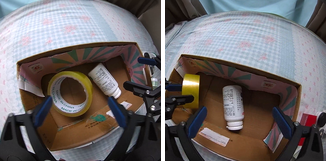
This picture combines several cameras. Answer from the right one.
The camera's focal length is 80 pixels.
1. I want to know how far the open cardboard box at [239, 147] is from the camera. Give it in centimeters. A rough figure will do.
12
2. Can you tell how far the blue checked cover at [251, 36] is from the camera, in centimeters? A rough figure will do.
29
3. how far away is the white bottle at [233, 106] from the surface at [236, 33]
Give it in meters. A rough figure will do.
0.31
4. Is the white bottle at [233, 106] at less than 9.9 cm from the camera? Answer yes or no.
No.
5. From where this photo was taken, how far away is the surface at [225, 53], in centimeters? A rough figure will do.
27
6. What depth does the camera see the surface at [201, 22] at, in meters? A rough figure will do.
0.39
